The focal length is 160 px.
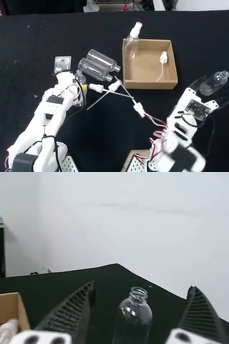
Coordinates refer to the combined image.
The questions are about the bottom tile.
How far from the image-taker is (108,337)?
242 mm

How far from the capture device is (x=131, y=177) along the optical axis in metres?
0.468

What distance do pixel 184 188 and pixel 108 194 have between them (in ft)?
0.798

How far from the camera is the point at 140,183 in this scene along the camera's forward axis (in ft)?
1.483

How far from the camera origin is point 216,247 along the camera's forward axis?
13.84 inches

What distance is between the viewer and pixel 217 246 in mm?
350

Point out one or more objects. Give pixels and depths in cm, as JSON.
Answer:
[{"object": "topless bottle", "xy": [133, 319], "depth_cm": 15.8}]

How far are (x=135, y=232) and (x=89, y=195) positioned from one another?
23.8cm

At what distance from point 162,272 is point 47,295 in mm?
290

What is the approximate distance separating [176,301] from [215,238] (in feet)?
0.523

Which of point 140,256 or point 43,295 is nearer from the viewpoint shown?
point 43,295

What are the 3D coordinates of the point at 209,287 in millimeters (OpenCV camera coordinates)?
(220, 71, 370)

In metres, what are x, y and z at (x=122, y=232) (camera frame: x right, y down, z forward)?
(0.033, -0.074, 0.521)

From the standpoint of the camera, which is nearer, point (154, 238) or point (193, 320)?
point (193, 320)

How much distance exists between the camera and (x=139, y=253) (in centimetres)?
48.9

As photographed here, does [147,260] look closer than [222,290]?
No

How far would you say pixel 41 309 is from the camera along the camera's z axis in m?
0.284

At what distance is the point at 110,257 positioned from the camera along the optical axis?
0.574m
